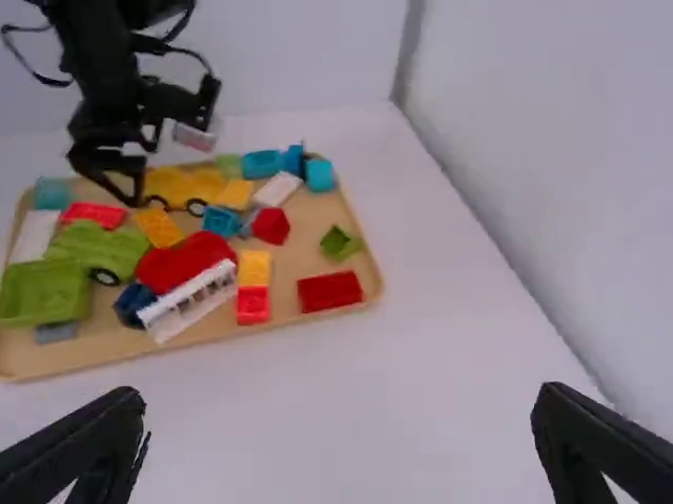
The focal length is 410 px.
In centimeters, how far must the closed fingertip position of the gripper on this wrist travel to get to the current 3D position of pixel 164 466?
29.9

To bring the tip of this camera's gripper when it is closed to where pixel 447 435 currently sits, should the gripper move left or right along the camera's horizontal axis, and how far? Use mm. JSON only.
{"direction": "right", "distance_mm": 96}

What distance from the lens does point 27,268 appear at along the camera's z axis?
381 mm

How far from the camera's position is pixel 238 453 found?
336 millimetres

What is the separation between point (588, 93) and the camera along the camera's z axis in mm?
397

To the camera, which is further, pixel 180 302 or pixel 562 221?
pixel 562 221

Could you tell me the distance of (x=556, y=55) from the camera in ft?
1.392

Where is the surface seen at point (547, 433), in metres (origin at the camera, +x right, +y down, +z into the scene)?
(0.046, 0.038, 0.089)

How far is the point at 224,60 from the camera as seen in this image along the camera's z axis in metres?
0.599

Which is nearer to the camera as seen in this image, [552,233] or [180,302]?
[180,302]

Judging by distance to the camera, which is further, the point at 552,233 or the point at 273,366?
the point at 552,233

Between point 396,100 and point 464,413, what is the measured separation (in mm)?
567

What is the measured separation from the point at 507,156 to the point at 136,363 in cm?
47.9

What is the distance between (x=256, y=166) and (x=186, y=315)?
23.0cm

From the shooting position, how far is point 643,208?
364mm

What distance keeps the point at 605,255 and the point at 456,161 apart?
10.72 inches

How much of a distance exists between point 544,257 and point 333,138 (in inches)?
13.84

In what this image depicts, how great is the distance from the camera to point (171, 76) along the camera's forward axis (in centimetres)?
59.3

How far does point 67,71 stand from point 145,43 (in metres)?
0.080

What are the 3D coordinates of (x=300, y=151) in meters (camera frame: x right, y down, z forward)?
(-0.050, -0.141, 0.551)

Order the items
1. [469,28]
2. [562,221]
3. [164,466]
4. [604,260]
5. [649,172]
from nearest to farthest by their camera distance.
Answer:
[164,466] < [649,172] < [604,260] < [562,221] < [469,28]

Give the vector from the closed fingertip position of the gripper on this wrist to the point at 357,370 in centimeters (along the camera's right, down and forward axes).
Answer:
(1.8, 7.4, 30.1)

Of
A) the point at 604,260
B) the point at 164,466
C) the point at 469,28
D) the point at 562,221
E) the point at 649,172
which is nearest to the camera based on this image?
the point at 164,466

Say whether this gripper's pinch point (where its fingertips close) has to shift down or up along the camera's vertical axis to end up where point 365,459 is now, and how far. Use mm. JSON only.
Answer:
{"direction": "down", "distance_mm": 135}

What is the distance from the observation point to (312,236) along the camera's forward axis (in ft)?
1.634

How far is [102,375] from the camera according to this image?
36.7cm

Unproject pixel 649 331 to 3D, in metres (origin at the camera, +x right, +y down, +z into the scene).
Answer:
(0.287, 0.068, 0.375)
